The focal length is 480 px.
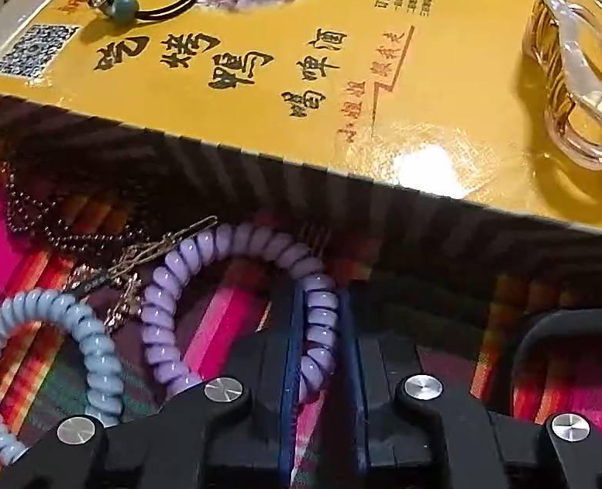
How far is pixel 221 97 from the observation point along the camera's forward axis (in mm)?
166

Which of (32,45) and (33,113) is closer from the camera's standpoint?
(33,113)

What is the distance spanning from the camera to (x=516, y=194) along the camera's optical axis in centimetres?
14.2

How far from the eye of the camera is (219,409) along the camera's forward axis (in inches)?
3.05

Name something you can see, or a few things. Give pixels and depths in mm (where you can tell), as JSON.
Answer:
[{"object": "blue spiral hair tie", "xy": [42, 355]}, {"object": "purple spiral hair tie", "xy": [243, 277]}, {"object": "striped box tray", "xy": [321, 192], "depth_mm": 119}]

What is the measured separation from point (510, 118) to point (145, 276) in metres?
0.135

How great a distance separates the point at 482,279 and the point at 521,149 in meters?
0.051

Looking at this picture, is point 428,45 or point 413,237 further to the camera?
point 428,45

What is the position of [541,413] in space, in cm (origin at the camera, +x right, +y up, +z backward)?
(6.4, -4.8, -11.2)

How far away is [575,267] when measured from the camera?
0.115 meters

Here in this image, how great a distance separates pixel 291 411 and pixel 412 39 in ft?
0.507

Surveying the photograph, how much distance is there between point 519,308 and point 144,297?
0.107m

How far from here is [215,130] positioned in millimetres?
159

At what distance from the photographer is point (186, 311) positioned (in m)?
0.132

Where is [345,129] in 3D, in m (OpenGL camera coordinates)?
(0.015, 0.039, -0.156)

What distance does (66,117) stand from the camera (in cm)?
12.8

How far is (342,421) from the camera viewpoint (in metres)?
0.117

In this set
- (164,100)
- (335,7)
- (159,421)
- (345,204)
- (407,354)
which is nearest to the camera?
(159,421)
